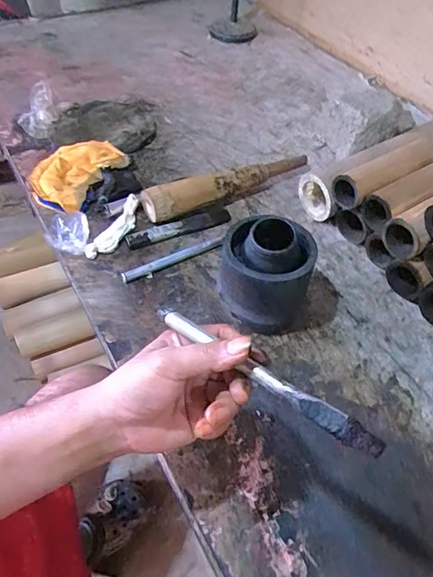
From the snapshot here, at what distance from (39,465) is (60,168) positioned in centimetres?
50.7

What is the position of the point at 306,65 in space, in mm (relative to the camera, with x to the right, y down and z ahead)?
(200, -494, 1018)

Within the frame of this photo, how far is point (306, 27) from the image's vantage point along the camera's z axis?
1129 millimetres

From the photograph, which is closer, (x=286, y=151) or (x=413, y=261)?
(x=413, y=261)

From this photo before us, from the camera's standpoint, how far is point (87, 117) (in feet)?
2.581

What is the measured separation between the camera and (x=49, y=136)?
76.1 cm

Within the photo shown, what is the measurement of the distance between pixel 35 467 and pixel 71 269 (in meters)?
0.309

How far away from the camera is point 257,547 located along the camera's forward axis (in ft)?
1.359

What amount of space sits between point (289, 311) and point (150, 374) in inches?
11.03

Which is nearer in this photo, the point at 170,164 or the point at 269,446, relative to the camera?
the point at 269,446

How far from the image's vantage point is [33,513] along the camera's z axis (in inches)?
18.81

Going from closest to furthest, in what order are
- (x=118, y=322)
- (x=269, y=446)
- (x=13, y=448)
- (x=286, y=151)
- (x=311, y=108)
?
1. (x=13, y=448)
2. (x=269, y=446)
3. (x=118, y=322)
4. (x=286, y=151)
5. (x=311, y=108)

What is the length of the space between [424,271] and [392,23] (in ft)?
2.186

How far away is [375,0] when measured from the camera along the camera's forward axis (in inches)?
38.73

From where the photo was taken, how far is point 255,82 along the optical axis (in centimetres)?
96.6

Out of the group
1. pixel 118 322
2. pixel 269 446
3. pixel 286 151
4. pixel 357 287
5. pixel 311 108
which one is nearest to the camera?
pixel 269 446

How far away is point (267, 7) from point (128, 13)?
0.358 metres

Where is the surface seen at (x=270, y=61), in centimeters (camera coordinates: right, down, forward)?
(11.8, -49.7, 101.1)

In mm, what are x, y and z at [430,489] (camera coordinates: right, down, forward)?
(211, 199, 456)

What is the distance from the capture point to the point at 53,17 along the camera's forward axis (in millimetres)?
1052

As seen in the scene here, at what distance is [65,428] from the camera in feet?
1.110

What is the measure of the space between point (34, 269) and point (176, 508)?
2.119ft

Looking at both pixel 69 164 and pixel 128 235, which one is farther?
pixel 69 164
